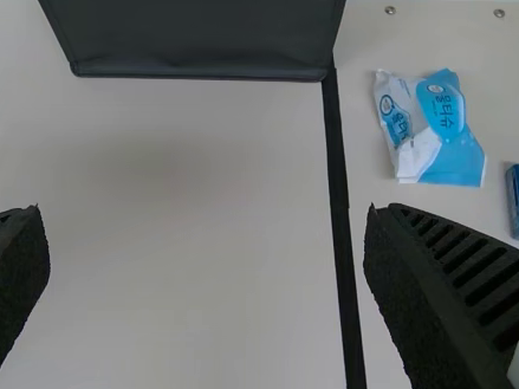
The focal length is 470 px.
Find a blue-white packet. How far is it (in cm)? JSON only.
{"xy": [434, 148], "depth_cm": 44.5}
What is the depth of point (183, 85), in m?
0.530
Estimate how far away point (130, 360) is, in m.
0.403
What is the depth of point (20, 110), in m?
0.511
